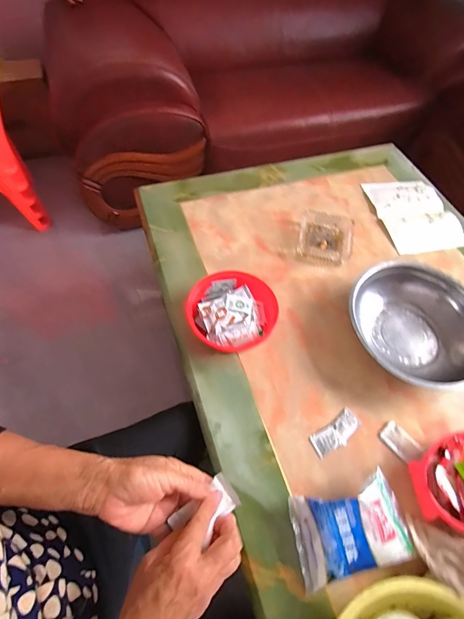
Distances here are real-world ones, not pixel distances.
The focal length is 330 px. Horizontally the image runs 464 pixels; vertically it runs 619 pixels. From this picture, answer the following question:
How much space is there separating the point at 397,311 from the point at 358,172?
1.444 feet

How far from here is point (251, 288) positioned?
66.5 centimetres

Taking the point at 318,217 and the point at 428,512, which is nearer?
the point at 428,512

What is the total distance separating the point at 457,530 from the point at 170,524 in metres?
0.409

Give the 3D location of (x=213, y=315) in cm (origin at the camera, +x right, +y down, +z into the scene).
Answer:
(-3.5, 1.2, 62.0)

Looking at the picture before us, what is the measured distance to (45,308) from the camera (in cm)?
140.6

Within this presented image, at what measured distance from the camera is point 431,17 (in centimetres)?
136.6

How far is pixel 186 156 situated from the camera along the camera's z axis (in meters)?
1.189

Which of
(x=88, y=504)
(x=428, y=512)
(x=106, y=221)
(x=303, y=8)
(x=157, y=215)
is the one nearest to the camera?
(x=88, y=504)

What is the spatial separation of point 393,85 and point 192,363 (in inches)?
58.78

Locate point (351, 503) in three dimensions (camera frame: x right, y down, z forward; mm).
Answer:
(164, 265, 454)

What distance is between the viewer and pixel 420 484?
18.86 inches

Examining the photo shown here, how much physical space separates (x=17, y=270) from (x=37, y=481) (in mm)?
1328

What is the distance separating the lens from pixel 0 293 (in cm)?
137.7

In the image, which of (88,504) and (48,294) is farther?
(48,294)

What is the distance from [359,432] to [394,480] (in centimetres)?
8.3

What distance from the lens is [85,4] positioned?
53.14 inches

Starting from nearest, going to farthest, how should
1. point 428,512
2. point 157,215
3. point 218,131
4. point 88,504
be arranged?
point 88,504 → point 428,512 → point 157,215 → point 218,131

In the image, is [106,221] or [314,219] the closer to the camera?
[314,219]

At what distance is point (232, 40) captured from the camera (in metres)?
1.412

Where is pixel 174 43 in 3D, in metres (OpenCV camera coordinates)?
(-0.230, -1.058, 1.322)

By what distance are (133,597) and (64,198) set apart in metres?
1.383

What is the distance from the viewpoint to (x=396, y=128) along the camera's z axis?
4.765ft
